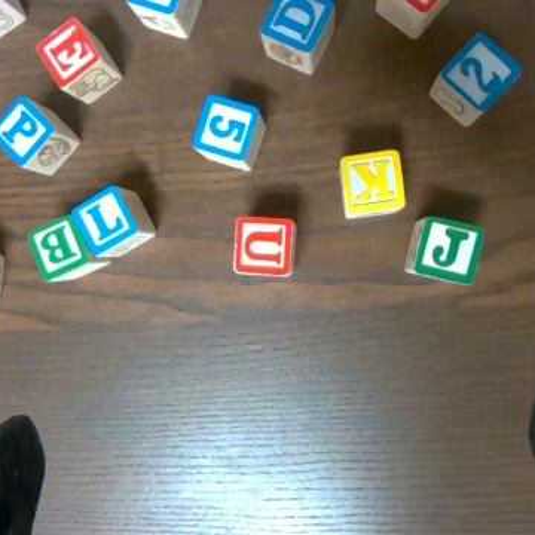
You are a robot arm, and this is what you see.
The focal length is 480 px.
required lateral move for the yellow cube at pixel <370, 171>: right
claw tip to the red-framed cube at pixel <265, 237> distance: 16.7 centimeters
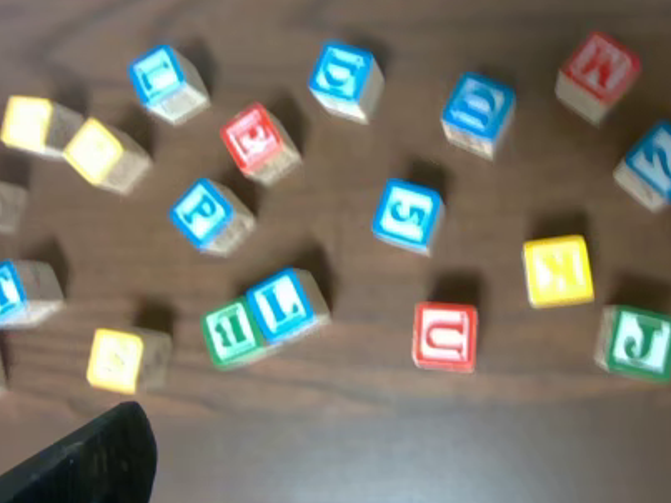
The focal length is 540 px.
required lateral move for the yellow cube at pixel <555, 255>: right
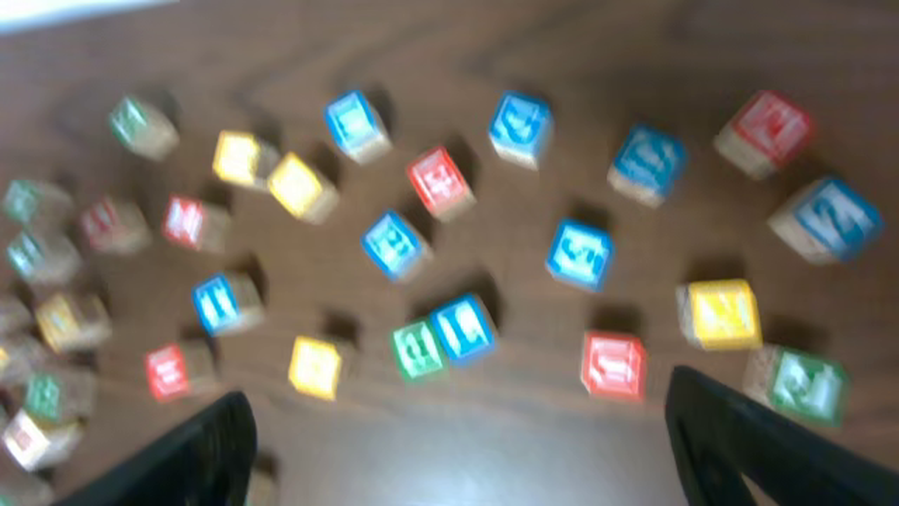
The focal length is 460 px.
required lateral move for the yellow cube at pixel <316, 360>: left
